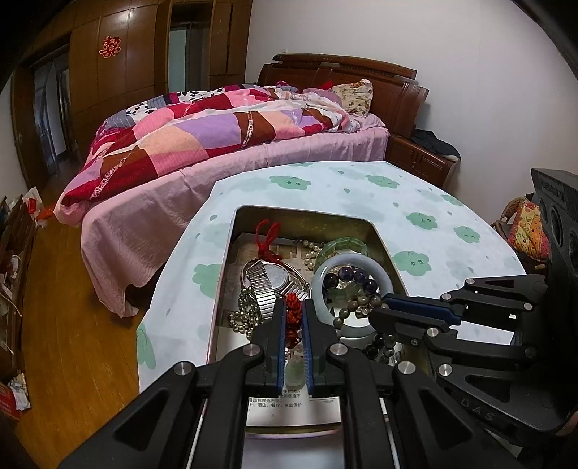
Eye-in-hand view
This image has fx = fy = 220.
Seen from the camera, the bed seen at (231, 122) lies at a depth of 786 millimeters.
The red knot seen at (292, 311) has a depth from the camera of 124 millimeters.
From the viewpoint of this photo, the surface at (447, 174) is 1203 millimeters away.
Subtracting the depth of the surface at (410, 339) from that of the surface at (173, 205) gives 562 millimeters.
